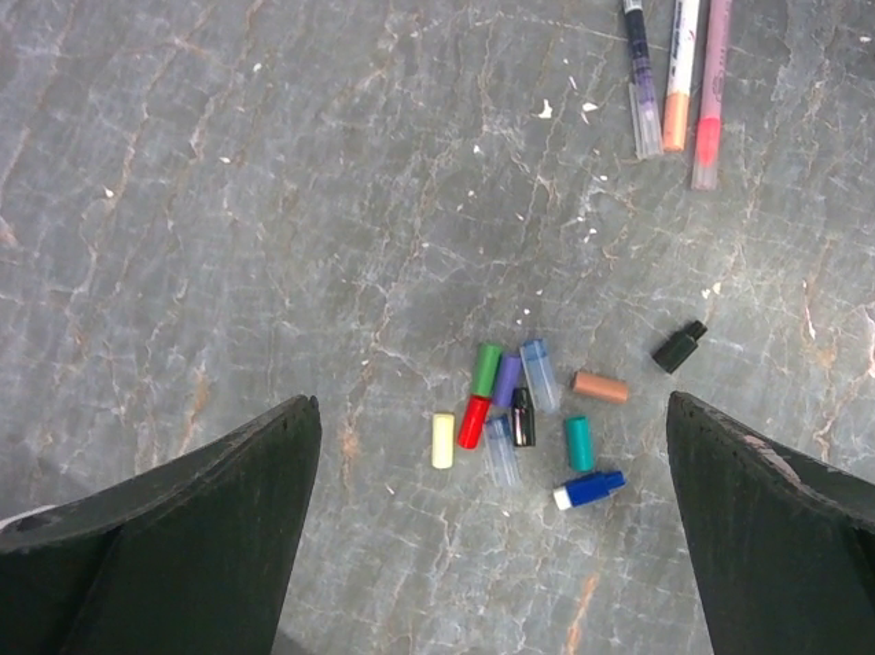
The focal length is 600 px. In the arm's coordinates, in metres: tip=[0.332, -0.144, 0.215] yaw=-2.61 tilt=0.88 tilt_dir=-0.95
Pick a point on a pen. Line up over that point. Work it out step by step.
Pen: at (684, 28)
Spot straight below the gripper: (531, 362)
Gap right in the picture ≈ 0.088 m
Gap up in the picture ≈ 0.186 m
Picture right, in the arm's axes = (cos(yaw), sin(yaw)) = (cos(-2.61), sin(-2.61)) = (-0.862, -0.507)
Picture up, in the arm's axes = (-sin(yaw), cos(yaw)) = (0.507, -0.862)
Move = gap right * picture right + gap up * picture up = 0.088 * (-0.862, -0.507) + 0.186 * (0.507, -0.862) = (0.018, -0.205) m
Target = tip + move = (0.332, -0.144) + (0.018, -0.205) = (0.350, -0.349) m
Distance to move = sqrt(0.018^2 + (-0.205)^2) = 0.206 m
Lined up to begin with (within 0.02 m)? 0.206 >= 0.02, so no
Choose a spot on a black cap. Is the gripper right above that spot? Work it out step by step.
Black cap: at (680, 343)
Spot straight below the gripper: (531, 362)
Gap right in the picture ≈ 0.084 m
Gap up in the picture ≈ 0.010 m
Picture right, in the arm's axes = (cos(yaw), sin(yaw)) = (cos(-2.61), sin(-2.61)) = (-0.862, -0.507)
Picture up, in the arm's axes = (-sin(yaw), cos(yaw)) = (0.507, -0.862)
Move = gap right * picture right + gap up * picture up = 0.084 * (-0.862, -0.507) + 0.010 * (0.507, -0.862) = (-0.067, -0.051) m
Target = tip + move = (0.332, -0.144) + (-0.067, -0.051) = (0.265, -0.195) m
Distance to move = sqrt((-0.067)^2 + (-0.051)^2) = 0.084 m
Lined up (within 0.02 m)? 0.084 >= 0.02, so no
